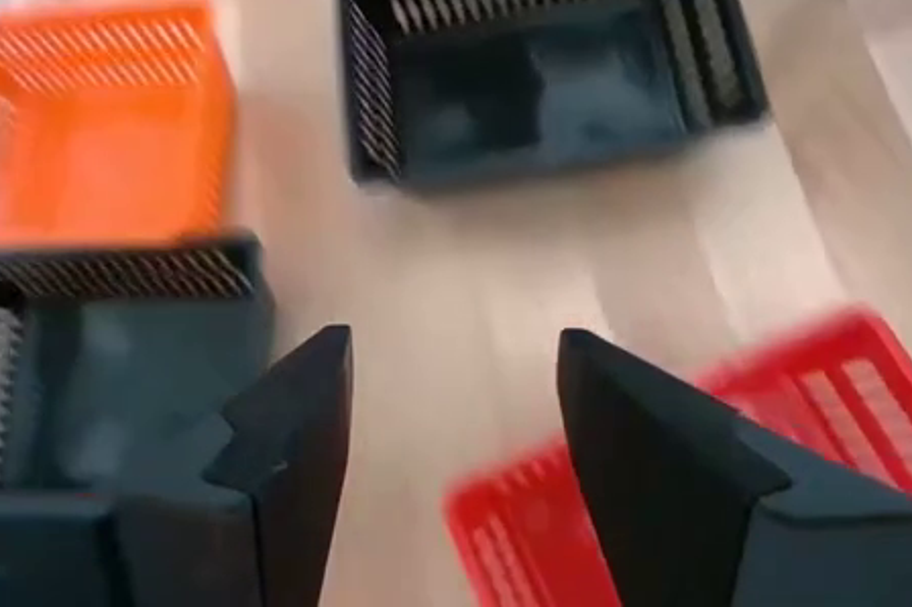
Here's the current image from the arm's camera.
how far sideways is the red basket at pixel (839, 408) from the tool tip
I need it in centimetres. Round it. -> right by 16 cm
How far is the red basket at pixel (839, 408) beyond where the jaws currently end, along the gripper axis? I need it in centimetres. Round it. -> around 12 cm
